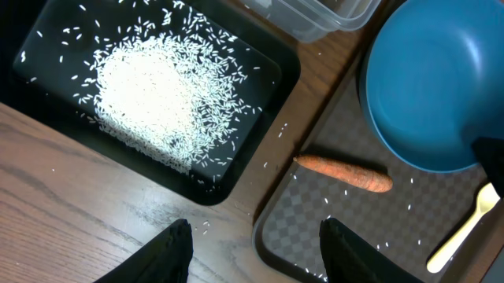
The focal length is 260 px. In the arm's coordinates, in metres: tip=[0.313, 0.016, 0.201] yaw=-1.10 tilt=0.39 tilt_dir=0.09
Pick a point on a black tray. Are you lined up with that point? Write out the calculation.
Black tray: at (51, 108)
Going straight down, the gripper lands at: (225, 154)
Gap right in the picture ≈ -0.183 m
Gap up in the picture ≈ 0.050 m
Picture right, in the arm's axes = (cos(yaw), sin(yaw)) = (cos(-1.10), sin(-1.10)) = (0.454, -0.891)
Picture up, in the arm's axes = (-sin(yaw), cos(yaw)) = (0.891, 0.454)
Move = gap right × picture right + gap up × picture up = -0.183 × (0.454, -0.891) + 0.050 × (0.891, 0.454) = (-0.039, 0.186) m
Goal = tip + move = (0.313, 0.016) + (-0.039, 0.186) = (0.274, 0.202) m
Distance to move = √((-0.039)² + 0.186²) = 0.190 m
Lined up (within 0.02 m)? 0.190 ≥ 0.02, so no
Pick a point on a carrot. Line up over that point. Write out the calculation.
Carrot: at (361, 177)
Going straight down, the gripper lands at: (225, 154)
Gap right in the picture ≈ 0.157 m
Gap up in the picture ≈ -0.024 m
Picture right, in the arm's axes = (cos(yaw), sin(yaw)) = (cos(-1.10), sin(-1.10)) = (0.454, -0.891)
Picture up, in the arm's axes = (-sin(yaw), cos(yaw)) = (0.891, 0.454)
Move = gap right × picture right + gap up × picture up = 0.157 × (0.454, -0.891) + (-0.024) × (0.891, 0.454) = (0.050, -0.151) m
Goal = tip + move = (0.313, 0.016) + (0.050, -0.151) = (0.363, -0.135) m
Distance to move = √(0.050² + (-0.151)²) = 0.159 m
Lined up already (within 0.02 m)? 0.159 ≥ 0.02, so no
